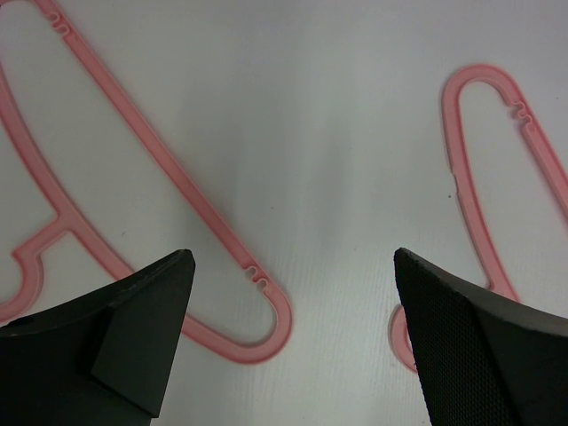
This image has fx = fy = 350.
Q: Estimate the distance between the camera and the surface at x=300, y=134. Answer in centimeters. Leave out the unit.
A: 33
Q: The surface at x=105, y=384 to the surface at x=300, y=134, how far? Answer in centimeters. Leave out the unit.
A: 28
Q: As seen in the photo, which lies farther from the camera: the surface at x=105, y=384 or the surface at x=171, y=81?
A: surface at x=171, y=81
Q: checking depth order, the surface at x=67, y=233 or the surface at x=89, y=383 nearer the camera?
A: surface at x=89, y=383
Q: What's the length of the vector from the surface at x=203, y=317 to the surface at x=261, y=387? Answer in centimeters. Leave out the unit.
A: 8
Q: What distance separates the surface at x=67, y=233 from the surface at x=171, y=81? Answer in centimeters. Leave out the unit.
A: 17
